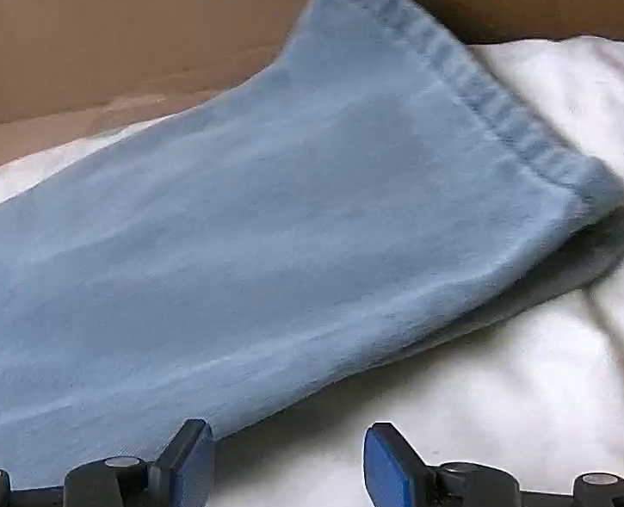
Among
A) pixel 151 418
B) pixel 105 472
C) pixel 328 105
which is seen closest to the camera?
pixel 105 472

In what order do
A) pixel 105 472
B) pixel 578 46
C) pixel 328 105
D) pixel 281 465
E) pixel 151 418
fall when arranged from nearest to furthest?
1. pixel 105 472
2. pixel 281 465
3. pixel 151 418
4. pixel 578 46
5. pixel 328 105

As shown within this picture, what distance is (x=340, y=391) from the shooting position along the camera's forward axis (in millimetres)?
212

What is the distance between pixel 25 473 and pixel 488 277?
0.191 metres

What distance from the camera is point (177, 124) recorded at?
366 millimetres

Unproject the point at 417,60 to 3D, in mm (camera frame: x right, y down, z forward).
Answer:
(51, -94, 300)

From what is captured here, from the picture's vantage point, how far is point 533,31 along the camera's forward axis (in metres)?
0.310

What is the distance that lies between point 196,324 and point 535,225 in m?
0.135

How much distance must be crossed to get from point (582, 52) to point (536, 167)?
0.079 m

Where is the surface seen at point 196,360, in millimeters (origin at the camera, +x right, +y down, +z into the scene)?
(-44, 41, 242)

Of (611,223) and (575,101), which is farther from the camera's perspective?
(575,101)

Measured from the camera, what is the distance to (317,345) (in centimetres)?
21.7

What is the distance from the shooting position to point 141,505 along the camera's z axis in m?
0.088

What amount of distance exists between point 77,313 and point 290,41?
0.623 feet

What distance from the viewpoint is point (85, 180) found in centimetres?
37.1

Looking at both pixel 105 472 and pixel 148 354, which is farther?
pixel 148 354

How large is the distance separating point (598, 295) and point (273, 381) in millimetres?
115

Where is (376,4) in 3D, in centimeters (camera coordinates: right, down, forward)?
(3.3, -12.6, 30.9)

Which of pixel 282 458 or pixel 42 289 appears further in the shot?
pixel 42 289

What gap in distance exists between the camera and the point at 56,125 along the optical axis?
20.33 inches

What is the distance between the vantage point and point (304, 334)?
0.230 meters

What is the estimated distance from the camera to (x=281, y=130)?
319 millimetres

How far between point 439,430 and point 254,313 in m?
0.088
